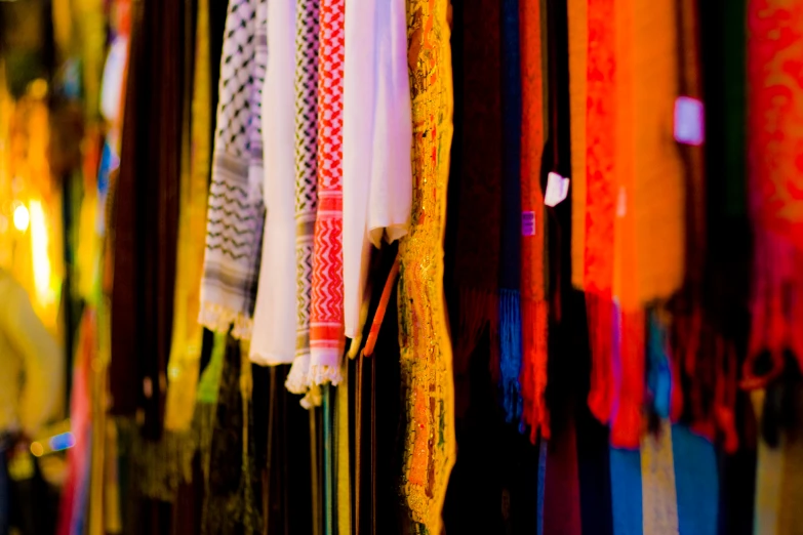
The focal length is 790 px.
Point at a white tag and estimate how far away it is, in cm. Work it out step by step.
Location: (689, 121)
Edges: (686, 96), (693, 145)
Size in pixels = sqrt((693 - 686)^2 + (145 - 96)^2) = 49 px
Physical size: about 9.0 cm
Depth = focal length * physical size / size in pixels = 790 * 9.0 / 49 = 145.1 cm
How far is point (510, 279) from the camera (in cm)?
178.9
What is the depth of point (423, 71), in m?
1.886
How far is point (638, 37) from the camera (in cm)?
148.2
